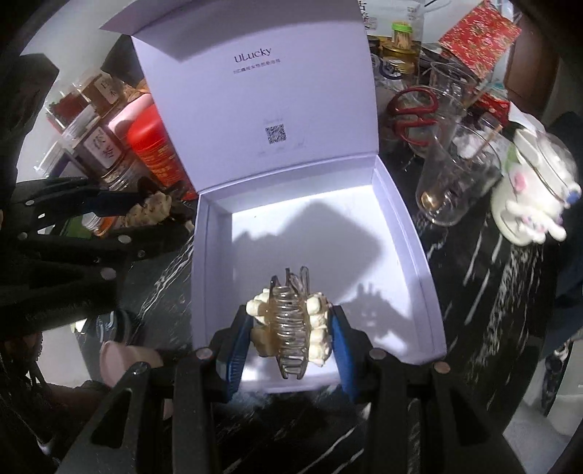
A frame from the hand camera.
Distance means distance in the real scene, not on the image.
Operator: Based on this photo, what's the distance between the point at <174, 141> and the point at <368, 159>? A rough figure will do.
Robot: 0.22 metres
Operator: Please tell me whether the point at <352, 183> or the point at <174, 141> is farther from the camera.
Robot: The point at <352, 183>
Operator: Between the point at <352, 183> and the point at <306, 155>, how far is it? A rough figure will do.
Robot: 0.08 metres
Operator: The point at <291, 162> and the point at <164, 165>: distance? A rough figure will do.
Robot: 0.17 metres
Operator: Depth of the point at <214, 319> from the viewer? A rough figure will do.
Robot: 0.23 metres
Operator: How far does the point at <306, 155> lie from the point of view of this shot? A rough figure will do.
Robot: 0.23 metres
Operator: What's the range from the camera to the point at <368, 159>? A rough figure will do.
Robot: 0.24 metres
